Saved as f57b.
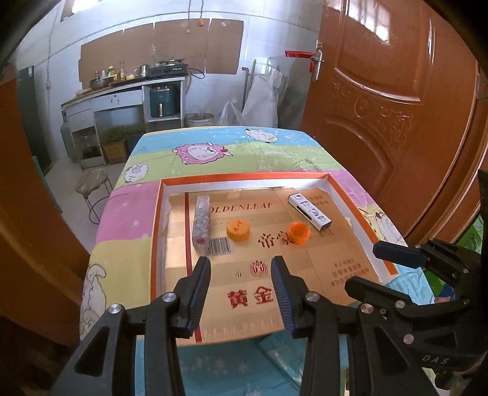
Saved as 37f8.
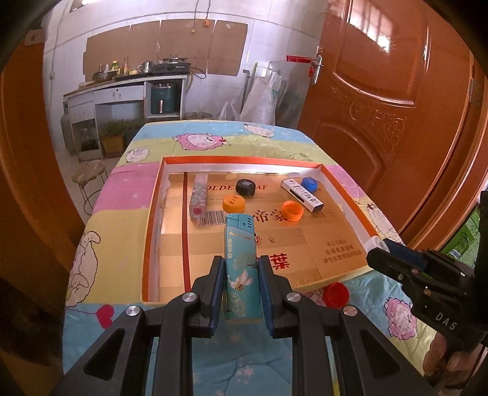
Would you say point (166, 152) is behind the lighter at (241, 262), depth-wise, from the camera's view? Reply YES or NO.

YES

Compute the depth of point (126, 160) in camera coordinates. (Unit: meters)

0.308

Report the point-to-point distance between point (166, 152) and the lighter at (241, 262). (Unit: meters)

0.322

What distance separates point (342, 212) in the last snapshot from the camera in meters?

0.288

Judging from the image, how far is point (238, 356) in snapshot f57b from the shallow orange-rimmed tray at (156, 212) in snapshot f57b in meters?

0.188

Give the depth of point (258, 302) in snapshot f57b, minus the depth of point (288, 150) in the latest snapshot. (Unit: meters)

-0.266

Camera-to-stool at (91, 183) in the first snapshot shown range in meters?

0.859

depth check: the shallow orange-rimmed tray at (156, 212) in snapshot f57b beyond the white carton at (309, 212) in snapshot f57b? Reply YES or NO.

NO

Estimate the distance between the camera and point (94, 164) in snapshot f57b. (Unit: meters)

1.395

